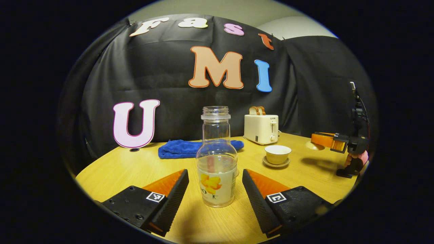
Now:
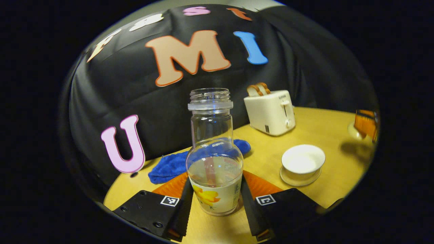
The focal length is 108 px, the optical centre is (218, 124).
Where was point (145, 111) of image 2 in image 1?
[168, 100]
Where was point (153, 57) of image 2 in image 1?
[193, 61]
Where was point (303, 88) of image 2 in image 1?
[291, 117]
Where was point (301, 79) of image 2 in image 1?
[291, 110]
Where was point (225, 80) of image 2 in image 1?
[235, 98]
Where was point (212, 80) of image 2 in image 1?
[226, 94]
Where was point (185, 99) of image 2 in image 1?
[203, 102]
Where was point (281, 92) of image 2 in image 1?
[273, 115]
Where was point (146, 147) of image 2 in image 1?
[156, 130]
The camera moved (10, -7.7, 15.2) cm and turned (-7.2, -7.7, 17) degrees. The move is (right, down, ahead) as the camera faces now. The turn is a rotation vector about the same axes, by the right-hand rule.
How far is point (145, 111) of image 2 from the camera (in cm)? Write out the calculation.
Same point in image 1: (168, 100)
Lens distortion: too large to triangulate
Estimated depth ≈ 43.8 cm
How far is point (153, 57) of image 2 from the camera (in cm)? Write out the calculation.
Same point in image 1: (193, 61)
Lens distortion: too large to triangulate
Estimated depth ≈ 38.0 cm
